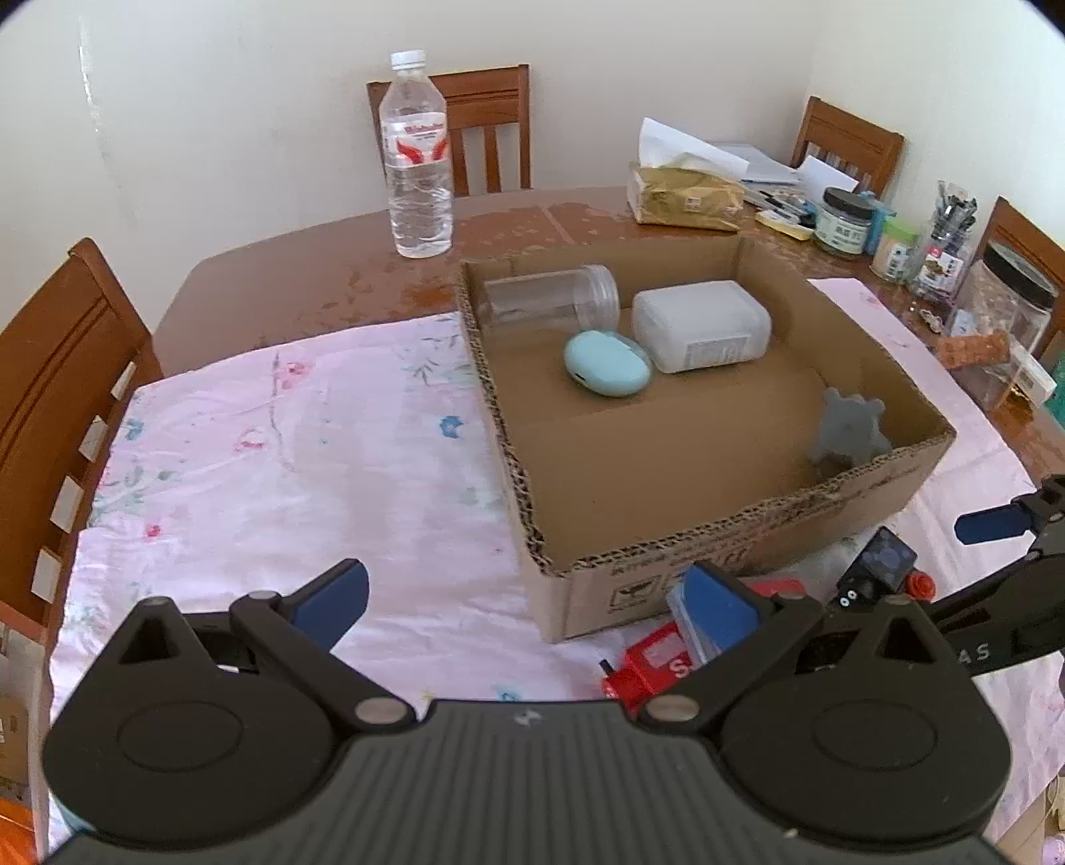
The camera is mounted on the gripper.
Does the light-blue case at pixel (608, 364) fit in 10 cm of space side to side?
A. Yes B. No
A

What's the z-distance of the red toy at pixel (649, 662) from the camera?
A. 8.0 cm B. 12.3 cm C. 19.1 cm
C

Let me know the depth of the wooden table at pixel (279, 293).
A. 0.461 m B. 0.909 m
A

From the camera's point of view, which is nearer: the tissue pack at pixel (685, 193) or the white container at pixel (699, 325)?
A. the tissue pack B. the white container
B

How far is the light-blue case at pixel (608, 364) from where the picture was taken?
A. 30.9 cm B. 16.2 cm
A

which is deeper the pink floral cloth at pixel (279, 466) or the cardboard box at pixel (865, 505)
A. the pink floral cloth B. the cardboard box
A

